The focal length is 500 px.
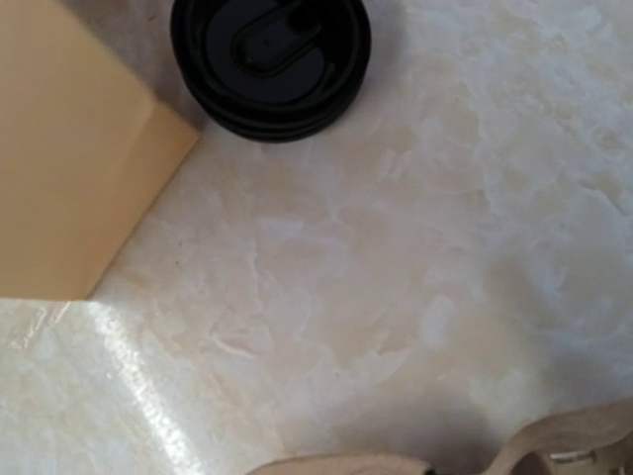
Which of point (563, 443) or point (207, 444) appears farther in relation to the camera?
point (207, 444)

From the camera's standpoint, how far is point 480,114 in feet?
0.800

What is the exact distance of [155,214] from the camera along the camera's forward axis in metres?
0.260

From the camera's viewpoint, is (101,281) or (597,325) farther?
(101,281)

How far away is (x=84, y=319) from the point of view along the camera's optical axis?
0.257m

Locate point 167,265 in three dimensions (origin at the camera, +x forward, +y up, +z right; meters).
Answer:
(0.255, -0.014, -0.074)

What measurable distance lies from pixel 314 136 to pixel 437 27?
0.296ft

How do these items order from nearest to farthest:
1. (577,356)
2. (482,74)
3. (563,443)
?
(563,443), (577,356), (482,74)

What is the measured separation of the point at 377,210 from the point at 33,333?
20.1 centimetres

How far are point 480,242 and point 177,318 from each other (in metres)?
0.154

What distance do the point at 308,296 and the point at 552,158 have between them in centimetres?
13.9

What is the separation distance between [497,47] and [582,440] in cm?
19.5

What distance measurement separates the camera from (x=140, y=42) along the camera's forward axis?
28.0 centimetres

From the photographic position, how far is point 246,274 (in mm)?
248

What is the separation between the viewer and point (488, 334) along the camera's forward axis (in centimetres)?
22.7

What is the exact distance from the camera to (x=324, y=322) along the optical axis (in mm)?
239

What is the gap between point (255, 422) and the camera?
9.29 inches

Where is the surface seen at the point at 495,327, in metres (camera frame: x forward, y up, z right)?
(0.227, -0.042, 0.086)

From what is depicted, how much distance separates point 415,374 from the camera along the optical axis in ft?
0.750

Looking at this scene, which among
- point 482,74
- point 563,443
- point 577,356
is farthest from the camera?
point 482,74

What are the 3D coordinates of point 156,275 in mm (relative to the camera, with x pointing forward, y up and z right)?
(255, -19, -80)

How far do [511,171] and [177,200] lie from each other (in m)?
0.171

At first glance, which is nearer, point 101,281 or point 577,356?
point 577,356
